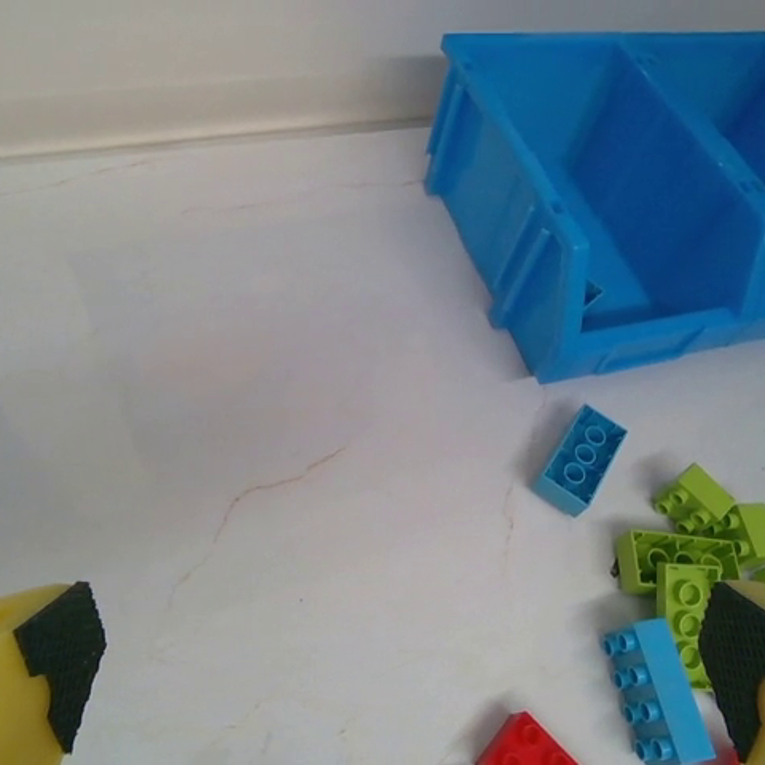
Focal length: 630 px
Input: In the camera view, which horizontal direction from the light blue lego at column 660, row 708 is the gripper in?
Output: left
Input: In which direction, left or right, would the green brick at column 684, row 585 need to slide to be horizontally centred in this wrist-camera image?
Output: left
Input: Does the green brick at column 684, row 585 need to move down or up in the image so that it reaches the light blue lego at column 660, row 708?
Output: down
